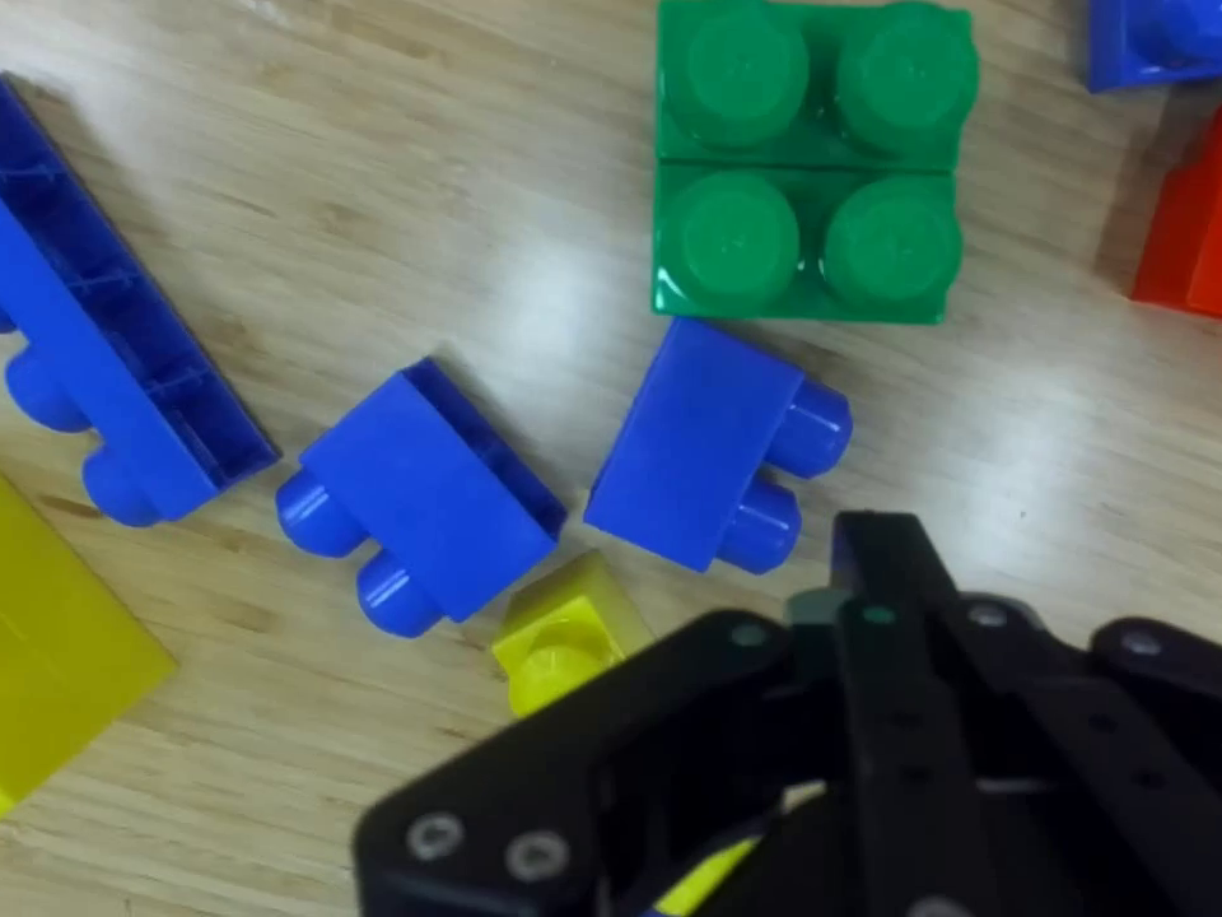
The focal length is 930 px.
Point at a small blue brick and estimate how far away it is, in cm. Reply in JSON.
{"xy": [730, 415], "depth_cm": 24.4}
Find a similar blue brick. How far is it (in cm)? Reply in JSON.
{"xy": [35, 269], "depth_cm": 23.1}
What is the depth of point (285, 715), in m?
0.298
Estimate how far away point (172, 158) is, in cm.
25.6
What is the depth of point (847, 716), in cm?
9.8
